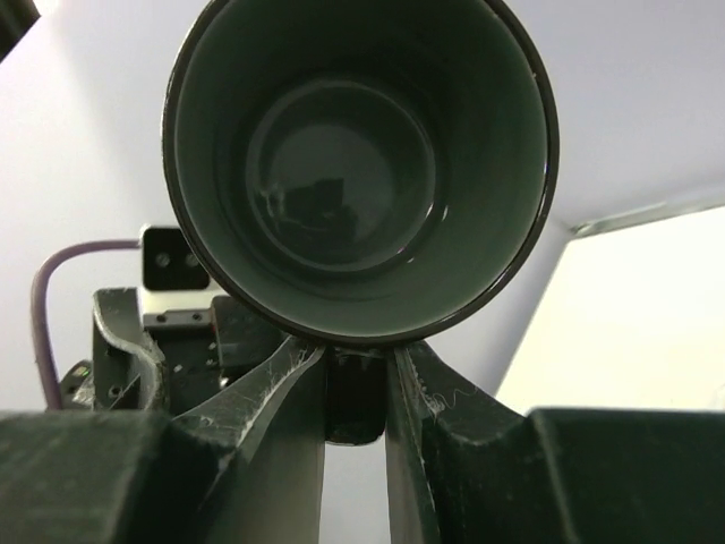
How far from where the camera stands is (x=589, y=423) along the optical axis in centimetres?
3.3

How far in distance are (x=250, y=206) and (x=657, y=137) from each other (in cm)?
69.4

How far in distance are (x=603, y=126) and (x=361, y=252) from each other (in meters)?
0.675

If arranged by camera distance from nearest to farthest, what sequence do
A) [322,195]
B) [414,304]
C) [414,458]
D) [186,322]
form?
[414,458] → [414,304] → [322,195] → [186,322]

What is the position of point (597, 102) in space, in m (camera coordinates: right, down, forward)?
(0.321, -0.231, 0.663)

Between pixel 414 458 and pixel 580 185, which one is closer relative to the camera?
pixel 414 458

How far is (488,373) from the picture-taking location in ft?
2.941

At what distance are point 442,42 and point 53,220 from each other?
2.430ft

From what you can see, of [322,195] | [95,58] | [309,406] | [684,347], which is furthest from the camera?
[95,58]

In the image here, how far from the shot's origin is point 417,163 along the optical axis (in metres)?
0.149

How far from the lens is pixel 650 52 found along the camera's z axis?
559 mm

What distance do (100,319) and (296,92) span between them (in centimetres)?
17.3

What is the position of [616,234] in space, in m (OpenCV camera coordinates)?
(0.428, -0.064, 0.821)

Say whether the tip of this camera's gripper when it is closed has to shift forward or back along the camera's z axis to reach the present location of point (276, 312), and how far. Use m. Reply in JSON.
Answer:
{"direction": "back", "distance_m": 0.038}

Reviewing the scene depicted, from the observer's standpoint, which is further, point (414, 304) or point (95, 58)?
point (95, 58)

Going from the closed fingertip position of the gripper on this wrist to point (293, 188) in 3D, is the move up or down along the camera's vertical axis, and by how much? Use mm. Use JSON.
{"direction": "up", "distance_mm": 43}

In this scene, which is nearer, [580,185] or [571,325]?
[571,325]

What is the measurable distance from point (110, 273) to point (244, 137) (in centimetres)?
66.0

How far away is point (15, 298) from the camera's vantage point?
68.2 cm

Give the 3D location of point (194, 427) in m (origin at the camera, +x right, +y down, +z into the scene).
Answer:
(-0.024, 0.022, 0.071)

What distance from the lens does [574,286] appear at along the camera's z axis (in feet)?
2.758

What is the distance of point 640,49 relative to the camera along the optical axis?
56.2cm

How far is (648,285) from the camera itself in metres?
0.689

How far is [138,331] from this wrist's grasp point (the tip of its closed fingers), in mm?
147

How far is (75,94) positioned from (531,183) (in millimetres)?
801

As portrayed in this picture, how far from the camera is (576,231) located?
37.70 inches

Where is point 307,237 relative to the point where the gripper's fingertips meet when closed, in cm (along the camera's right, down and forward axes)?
(-1.5, -2.9, 0.1)
